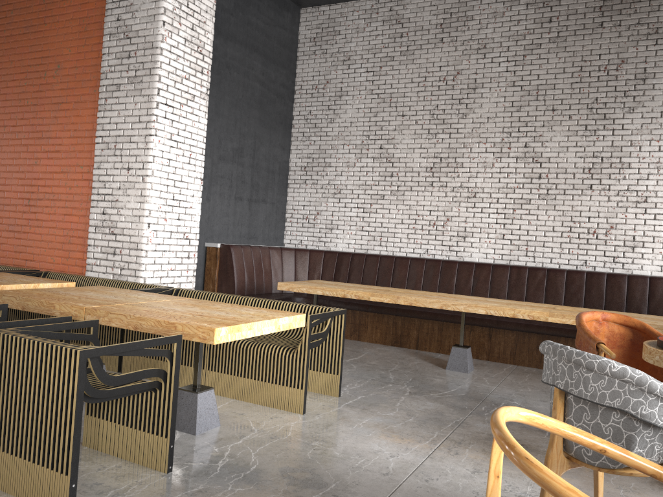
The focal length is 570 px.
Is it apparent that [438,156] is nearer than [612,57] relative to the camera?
No

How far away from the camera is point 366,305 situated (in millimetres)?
7449

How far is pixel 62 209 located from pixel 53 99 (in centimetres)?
128

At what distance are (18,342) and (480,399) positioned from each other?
3.69 metres

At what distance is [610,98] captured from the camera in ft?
23.5

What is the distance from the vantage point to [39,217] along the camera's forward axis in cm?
658

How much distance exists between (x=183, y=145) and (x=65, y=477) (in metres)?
4.26

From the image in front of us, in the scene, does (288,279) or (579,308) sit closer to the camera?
(579,308)

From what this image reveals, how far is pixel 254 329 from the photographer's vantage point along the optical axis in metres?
3.41

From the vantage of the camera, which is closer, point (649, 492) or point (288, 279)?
point (649, 492)

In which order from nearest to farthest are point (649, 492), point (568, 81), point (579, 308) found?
1. point (649, 492)
2. point (579, 308)
3. point (568, 81)

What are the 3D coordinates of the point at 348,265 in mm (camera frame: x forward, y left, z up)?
(8158, -235, -411)

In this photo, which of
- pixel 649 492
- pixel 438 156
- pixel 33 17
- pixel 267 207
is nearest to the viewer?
pixel 649 492

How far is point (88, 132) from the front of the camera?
6.28m

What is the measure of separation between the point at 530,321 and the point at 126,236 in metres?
4.63

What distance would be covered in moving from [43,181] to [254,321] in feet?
14.4

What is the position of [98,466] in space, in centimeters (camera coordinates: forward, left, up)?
(302, 123, -121)

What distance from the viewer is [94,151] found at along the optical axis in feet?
20.4

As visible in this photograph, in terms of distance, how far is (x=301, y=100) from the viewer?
9186 mm

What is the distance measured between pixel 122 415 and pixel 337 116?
6.52 m

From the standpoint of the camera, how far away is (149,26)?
19.3 ft

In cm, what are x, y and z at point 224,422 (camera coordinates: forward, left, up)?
(386, 72, -125)

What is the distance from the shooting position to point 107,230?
6.04 metres
